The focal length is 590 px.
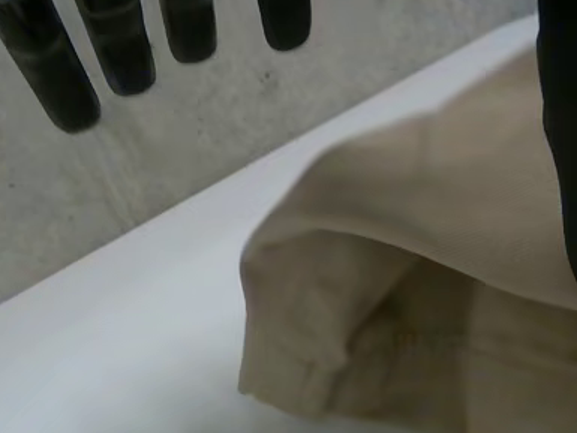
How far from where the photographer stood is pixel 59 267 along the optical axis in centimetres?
54.8

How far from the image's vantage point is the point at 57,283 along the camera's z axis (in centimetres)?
51.1

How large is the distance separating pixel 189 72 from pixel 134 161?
0.109m

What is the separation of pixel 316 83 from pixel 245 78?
0.097 m

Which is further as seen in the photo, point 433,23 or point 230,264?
point 433,23

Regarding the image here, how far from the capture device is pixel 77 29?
542mm

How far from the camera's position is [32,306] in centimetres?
48.5

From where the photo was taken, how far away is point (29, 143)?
0.529 meters

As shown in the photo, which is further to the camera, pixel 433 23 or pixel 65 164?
pixel 433 23

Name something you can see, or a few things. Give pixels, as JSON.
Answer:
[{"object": "shorts", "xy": [324, 315]}]

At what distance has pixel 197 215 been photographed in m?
0.554

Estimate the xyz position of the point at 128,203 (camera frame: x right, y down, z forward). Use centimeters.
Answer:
(-15.8, -1.3, 58.2)

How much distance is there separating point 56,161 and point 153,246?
0.125 metres

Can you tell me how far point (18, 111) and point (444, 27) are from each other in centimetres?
56.2

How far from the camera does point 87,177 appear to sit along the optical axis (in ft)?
1.833

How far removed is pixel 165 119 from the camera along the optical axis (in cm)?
59.9

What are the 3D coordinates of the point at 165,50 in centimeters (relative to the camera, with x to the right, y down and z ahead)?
(-12.1, -16.4, 59.1)

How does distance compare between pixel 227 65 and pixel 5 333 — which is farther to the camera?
pixel 227 65
